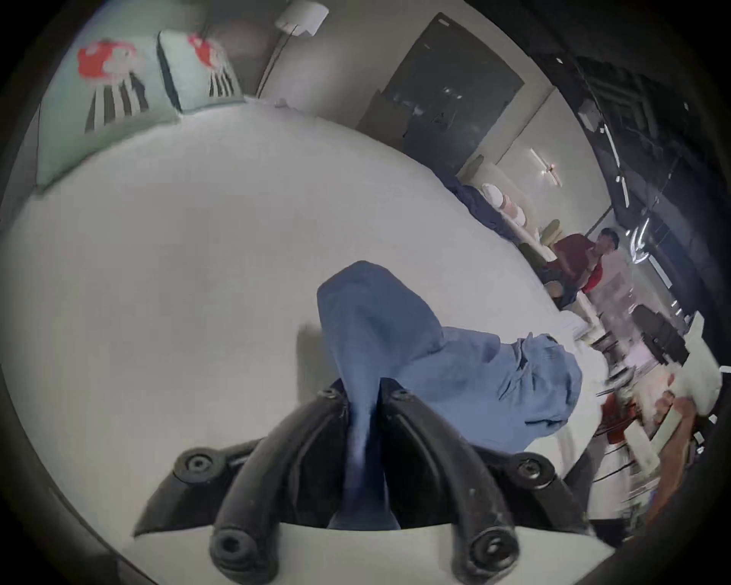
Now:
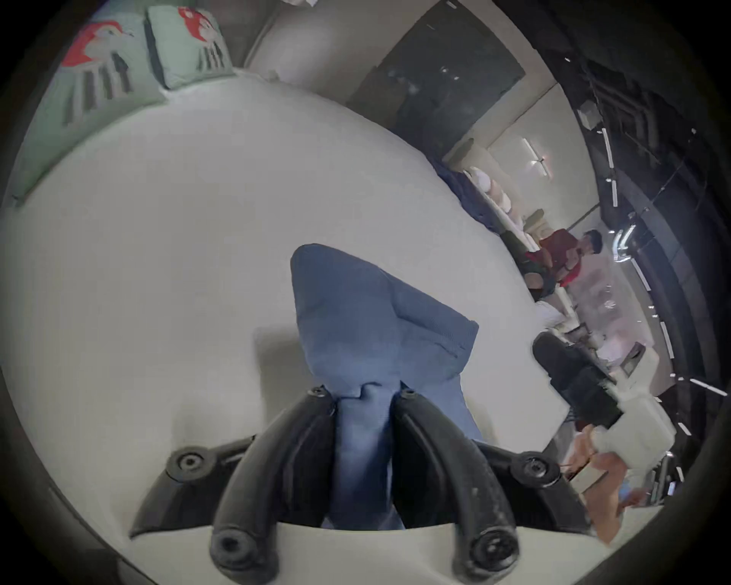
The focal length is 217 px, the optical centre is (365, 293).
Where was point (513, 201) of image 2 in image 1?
[527, 214]
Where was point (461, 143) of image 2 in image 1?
[470, 160]
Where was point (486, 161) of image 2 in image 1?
[497, 176]
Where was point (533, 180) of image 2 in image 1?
[544, 191]
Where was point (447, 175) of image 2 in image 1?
[454, 186]
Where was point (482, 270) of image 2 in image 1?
[495, 271]
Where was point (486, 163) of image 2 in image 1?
[497, 178]
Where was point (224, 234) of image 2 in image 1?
[215, 219]
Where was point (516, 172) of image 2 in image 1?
[527, 185]
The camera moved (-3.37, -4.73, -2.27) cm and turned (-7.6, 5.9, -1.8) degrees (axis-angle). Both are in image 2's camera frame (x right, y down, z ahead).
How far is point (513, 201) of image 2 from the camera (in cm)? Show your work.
In image 1: (527, 214)
Lens distortion: too large to triangulate
Estimated depth ≈ 278.7 cm
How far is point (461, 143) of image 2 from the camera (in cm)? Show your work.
In image 1: (470, 160)
Lens distortion: too large to triangulate
Estimated depth ≈ 234.4 cm
